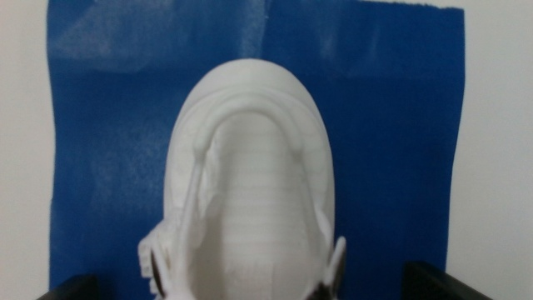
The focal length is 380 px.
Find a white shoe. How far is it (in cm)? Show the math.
Location: (237, 246)
Endpoints: (165, 179), (332, 179)
Span in the image = 332 - 165 = 167 px
Actual span ~ 5.0 cm
Distance = focal length * actual span / span in the image = 380 * 5.0 / 167 = 11.4 cm
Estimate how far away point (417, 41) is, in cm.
10.5
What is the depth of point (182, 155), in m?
0.110
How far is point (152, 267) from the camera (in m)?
0.112
